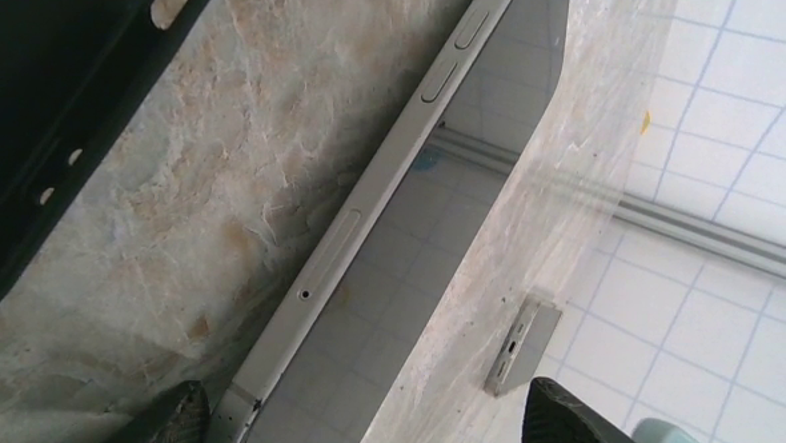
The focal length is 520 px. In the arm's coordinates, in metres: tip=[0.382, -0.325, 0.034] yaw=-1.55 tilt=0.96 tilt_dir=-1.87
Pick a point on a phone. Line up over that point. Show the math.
Phone: at (440, 212)
Where the gripper would land: (315, 374)
Error right in the picture ≈ 0.050 m
Error up in the picture ≈ 0.005 m
Picture right, in the arm's axes = (cos(yaw), sin(yaw)) = (cos(-1.55), sin(-1.55)) = (0.021, -1.000)
Picture up, in the arm's axes = (-sin(yaw), cos(yaw)) = (1.000, 0.021)
Move = error right × picture right + error up × picture up = 0.050 × (0.021, -1.000) + 0.005 × (1.000, 0.021) = (0.006, -0.050) m
Goal = tip + move = (0.382, -0.325) + (0.006, -0.050) = (0.388, -0.375) m
Distance to move = √(0.006² + (-0.050)²) = 0.050 m
Already lined up (within 0.02 m)? 0.050 ≥ 0.02, so no
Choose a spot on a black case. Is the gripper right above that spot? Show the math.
Black case: at (41, 66)
Where the gripper would land: (315, 374)
Error right in the picture ≈ -0.019 m
Error up in the picture ≈ 0.066 m
Picture right, in the arm's axes = (cos(yaw), sin(yaw)) = (cos(-1.55), sin(-1.55)) = (0.021, -1.000)
Picture up, in the arm's axes = (-sin(yaw), cos(yaw)) = (1.000, 0.021)
Move = error right × picture right + error up × picture up = -0.019 × (0.021, -1.000) + 0.066 × (1.000, 0.021) = (0.066, 0.020) m
Goal = tip + move = (0.382, -0.325) + (0.066, 0.020) = (0.448, -0.305) m
Distance to move = √(0.066² + 0.020²) = 0.069 m
Lined up (within 0.02 m)? 0.069 ≥ 0.02, so no
